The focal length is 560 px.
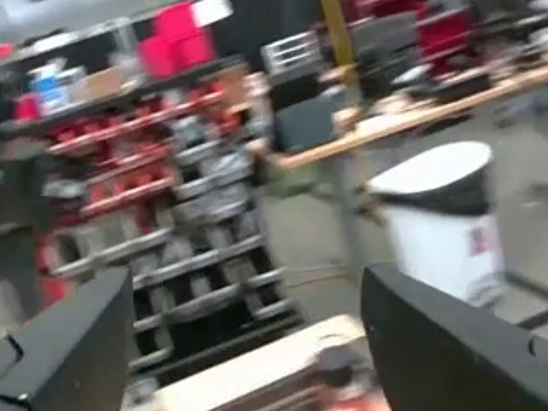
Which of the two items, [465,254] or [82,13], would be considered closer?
[465,254]

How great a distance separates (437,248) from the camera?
2.242 m

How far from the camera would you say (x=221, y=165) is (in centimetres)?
227.1

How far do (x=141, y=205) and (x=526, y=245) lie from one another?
181.2cm

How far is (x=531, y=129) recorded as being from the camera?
14.319 ft

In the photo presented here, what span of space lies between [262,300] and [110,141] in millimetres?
921

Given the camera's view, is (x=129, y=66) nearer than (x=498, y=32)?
Yes

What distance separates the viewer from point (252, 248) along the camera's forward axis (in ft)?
7.834

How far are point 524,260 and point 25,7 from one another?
420.4 cm

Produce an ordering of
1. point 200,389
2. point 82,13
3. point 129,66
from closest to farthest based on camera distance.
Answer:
point 200,389
point 129,66
point 82,13

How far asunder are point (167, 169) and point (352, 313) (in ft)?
3.449

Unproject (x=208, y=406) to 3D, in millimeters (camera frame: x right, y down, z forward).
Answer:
(-86, 260, 725)

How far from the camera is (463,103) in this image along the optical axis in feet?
8.199

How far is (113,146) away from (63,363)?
223.5cm

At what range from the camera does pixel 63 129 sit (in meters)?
2.123

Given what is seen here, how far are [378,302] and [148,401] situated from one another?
28.48 inches

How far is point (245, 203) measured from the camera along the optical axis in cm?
236.1

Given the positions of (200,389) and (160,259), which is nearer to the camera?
(200,389)

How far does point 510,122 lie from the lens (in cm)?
463.5

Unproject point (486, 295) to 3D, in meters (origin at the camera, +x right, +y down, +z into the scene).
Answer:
(0.825, 0.355, 2.367)

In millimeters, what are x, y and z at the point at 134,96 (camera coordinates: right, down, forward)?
(-549, -428, 2133)

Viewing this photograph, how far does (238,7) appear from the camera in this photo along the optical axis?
486.6 cm

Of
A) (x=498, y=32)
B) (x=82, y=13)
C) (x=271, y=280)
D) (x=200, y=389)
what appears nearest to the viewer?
(x=200, y=389)
